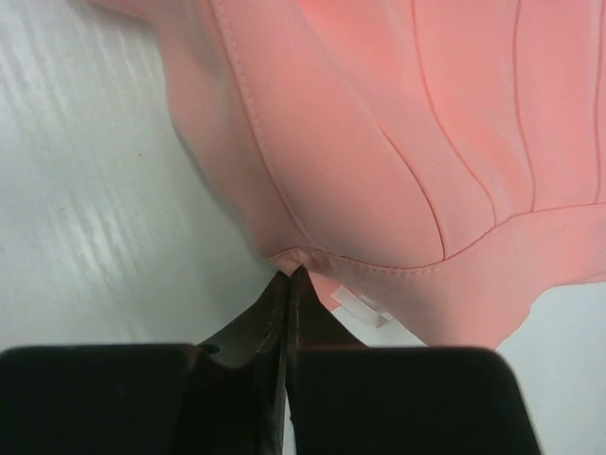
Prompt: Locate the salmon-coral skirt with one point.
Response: [379, 114]

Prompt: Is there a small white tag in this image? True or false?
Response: True.

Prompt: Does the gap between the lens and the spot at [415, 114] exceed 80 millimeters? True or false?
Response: True.

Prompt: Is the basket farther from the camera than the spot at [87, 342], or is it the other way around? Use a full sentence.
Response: I can't see the basket here.

